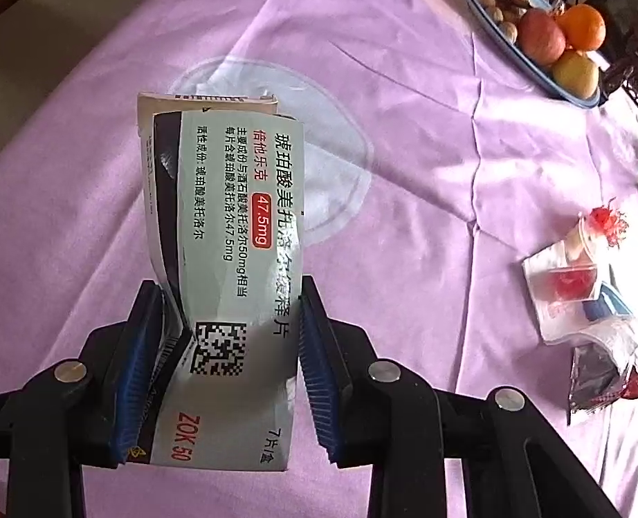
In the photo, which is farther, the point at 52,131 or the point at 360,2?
the point at 360,2

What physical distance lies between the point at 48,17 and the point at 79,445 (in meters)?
0.739

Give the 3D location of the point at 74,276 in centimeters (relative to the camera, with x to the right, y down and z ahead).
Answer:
(-12.8, 1.4, 20.1)

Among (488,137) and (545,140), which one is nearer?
(488,137)

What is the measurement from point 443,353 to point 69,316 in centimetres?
23.8

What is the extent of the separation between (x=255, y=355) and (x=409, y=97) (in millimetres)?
329

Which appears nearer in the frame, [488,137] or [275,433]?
[275,433]

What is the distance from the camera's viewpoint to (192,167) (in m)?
0.107

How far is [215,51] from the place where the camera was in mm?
293

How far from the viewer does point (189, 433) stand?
0.105 meters

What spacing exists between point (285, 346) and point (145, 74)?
238 millimetres

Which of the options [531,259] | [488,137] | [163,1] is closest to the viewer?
[163,1]

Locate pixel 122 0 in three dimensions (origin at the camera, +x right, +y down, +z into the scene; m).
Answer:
(-0.330, -0.448, 0.584)

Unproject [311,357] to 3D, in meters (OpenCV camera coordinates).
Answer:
(-0.001, 0.024, 0.102)

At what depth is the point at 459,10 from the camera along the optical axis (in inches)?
19.61

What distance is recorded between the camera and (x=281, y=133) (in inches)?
4.60

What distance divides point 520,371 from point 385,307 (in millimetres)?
140

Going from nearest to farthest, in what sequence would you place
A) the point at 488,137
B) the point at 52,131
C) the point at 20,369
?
the point at 20,369 < the point at 52,131 < the point at 488,137

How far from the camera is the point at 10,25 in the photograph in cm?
48.1

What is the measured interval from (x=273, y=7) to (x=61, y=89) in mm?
212

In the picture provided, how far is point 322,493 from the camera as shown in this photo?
0.220 meters

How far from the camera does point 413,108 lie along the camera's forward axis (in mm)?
364

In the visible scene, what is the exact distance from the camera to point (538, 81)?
0.500m
